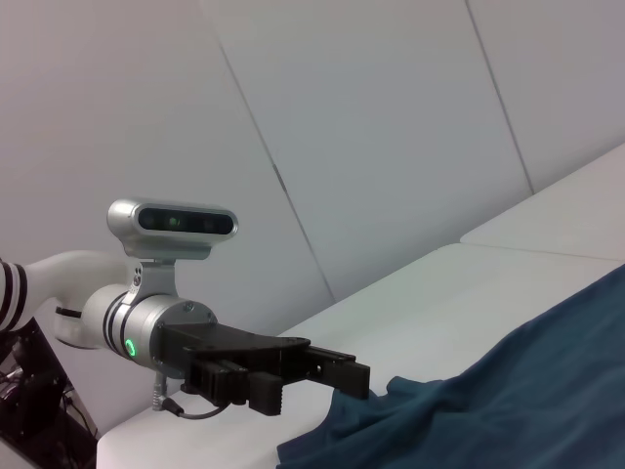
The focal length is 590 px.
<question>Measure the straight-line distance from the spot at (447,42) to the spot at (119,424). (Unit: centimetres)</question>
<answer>roughly 78.2 centimetres</answer>
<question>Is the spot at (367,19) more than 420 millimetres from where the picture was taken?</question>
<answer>yep</answer>
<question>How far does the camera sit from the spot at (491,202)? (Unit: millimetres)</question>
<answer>I'd say 1026 millimetres.</answer>
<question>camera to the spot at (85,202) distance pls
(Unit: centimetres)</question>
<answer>Depth: 85.4 centimetres.</answer>
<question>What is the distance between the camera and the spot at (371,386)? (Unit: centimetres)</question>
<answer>Looks like 61.1 centimetres.</answer>
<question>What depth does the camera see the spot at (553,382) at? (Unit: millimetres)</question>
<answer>471 millimetres from the camera.</answer>
